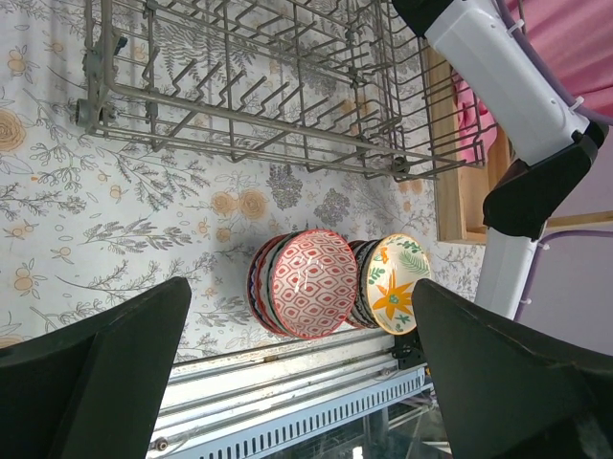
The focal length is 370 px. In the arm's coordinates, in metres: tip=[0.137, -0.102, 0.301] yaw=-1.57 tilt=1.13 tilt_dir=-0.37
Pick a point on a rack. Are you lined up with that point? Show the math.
Rack: at (188, 78)
Going straight down, the gripper lands at: (128, 283)
Error right in the picture ≈ 0.051 m
Error up in the picture ≈ 0.245 m
Picture right, in the arm's axes = (cos(yaw), sin(yaw)) = (cos(-1.57), sin(-1.57)) = (0.001, -1.000)
Picture up, in the arm's axes = (-sin(yaw), cos(yaw)) = (1.000, 0.001)
Move = error right · picture right + error up · picture up = 0.051 · (0.001, -1.000) + 0.245 · (1.000, 0.001) = (0.245, -0.051) m
New position = tip + move = (0.137, -0.102) + (0.245, -0.051) = (0.382, -0.153) m
Distance to move = √(0.245² + (-0.051)²) = 0.250 m
Lined up (within 0.02 m)? 0.250 ≥ 0.02, so no
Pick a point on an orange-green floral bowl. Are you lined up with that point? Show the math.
Orange-green floral bowl: at (398, 263)
Going straight down, the gripper lands at: (128, 283)
Error right in the picture ≈ 0.319 m
Error up in the picture ≈ 0.028 m
Picture right, in the arm's axes = (cos(yaw), sin(yaw)) = (cos(-1.57), sin(-1.57)) = (0.001, -1.000)
Picture up, in the arm's axes = (-sin(yaw), cos(yaw)) = (1.000, 0.001)
Move = error right · picture right + error up · picture up = 0.319 · (0.001, -1.000) + 0.028 · (1.000, 0.001) = (0.028, -0.319) m
New position = tip + move = (0.137, -0.102) + (0.028, -0.319) = (0.165, -0.421) m
Distance to move = √(0.028² + (-0.319)²) = 0.320 m
Lined up (within 0.02 m)? 0.320 ≥ 0.02, so no
